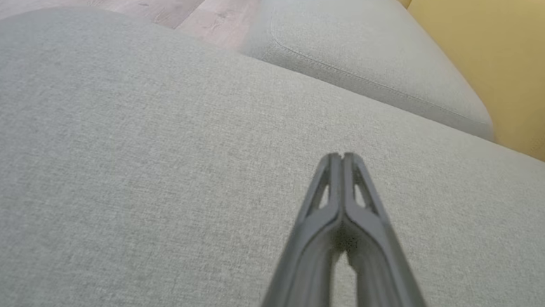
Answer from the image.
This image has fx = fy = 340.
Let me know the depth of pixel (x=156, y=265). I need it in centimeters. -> 20.1 cm
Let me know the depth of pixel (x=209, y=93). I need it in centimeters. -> 33.9 cm
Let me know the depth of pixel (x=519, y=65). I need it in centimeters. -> 70.3 cm
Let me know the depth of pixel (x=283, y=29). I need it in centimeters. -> 65.2 cm
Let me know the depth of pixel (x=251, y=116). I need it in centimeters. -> 32.6 cm
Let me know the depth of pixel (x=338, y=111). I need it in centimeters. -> 38.8 cm
